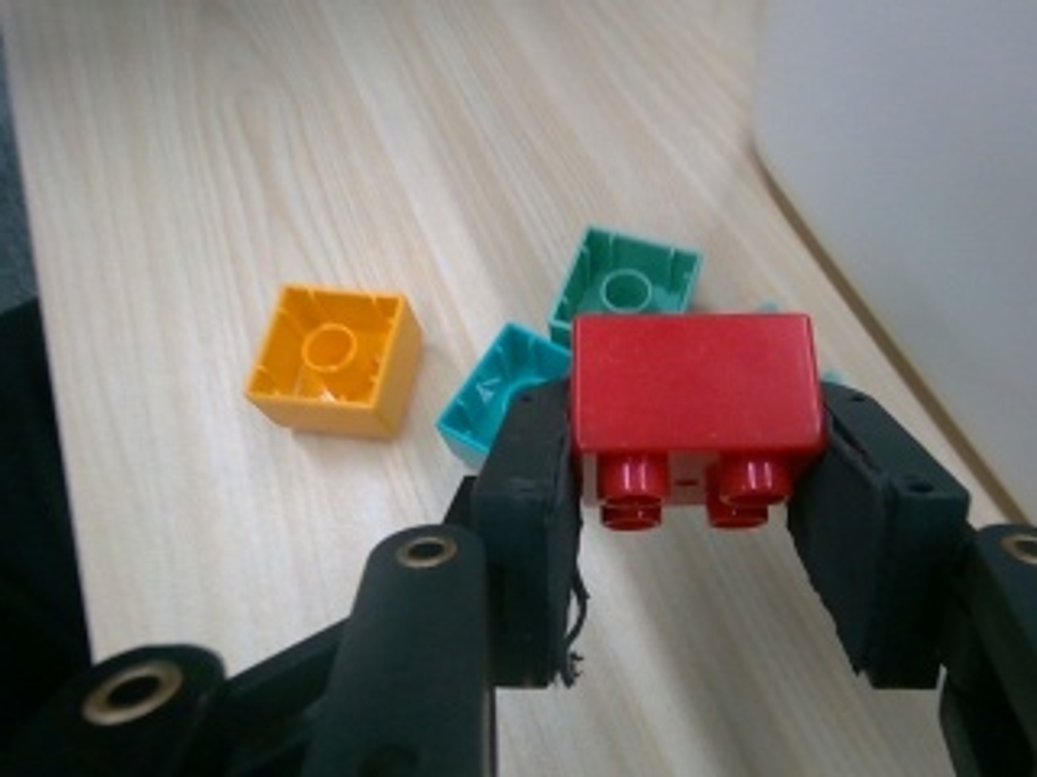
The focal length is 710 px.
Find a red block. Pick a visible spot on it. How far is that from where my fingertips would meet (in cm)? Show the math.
Where the fingertips would meet: at (679, 441), depth ≈ 11.2 cm
Red block: at (698, 412), depth ≈ 8.8 cm
Ahead = object depth − fingertip depth = 8.8 − 11.2 = -2.4 cm
Right of the fingertips ≈ 0.0 cm
Down from the fingertips ≈ -0.5 cm
Distance = √(ahead² + right² + down²) = √((-2.4)² + 0.0² + (-0.5)²) = 2.5 cm
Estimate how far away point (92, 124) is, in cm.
23.0
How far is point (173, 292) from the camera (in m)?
0.20
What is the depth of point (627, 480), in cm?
8.8
